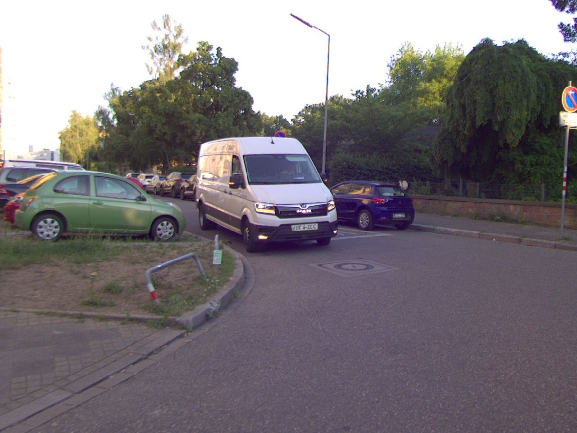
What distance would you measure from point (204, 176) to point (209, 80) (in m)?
30.4

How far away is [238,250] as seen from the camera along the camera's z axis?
35.4ft

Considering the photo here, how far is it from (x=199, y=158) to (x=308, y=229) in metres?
6.48

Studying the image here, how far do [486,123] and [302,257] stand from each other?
39.0 feet

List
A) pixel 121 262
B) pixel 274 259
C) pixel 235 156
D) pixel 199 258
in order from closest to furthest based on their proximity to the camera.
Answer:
1. pixel 121 262
2. pixel 199 258
3. pixel 274 259
4. pixel 235 156

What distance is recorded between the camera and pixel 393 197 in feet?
46.4

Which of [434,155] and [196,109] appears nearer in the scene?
[434,155]

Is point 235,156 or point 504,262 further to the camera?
point 235,156

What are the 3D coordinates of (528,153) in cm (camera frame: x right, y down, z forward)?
(828, -210, 1634)

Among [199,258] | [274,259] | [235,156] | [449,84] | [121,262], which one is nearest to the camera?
[121,262]

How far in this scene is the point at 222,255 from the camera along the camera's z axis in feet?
29.9

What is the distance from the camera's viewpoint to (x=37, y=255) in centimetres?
818

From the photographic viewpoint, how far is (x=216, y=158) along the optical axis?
13364 mm

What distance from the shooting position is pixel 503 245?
10705 millimetres

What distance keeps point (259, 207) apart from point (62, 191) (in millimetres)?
4210

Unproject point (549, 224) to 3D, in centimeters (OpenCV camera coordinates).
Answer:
(777, 22, 1419)

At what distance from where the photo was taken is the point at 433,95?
53.0 m

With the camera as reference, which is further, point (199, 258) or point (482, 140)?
point (482, 140)

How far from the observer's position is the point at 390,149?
26975 mm

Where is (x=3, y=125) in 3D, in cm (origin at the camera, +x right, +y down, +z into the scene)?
(-3547, -1105, 6187)

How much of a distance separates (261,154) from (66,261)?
16.0 feet

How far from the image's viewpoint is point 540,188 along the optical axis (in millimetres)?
16270

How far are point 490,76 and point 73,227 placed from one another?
12.2 metres
